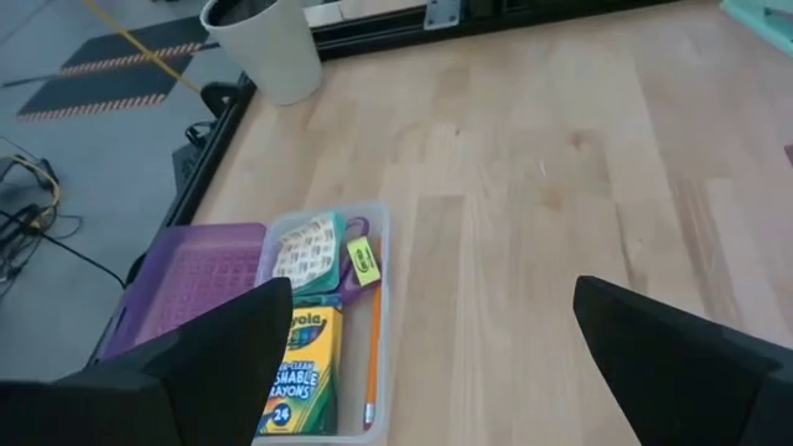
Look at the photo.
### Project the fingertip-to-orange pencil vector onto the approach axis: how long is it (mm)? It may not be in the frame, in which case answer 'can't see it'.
190

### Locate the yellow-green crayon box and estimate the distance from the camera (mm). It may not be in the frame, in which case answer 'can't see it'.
(297, 371), 319 mm

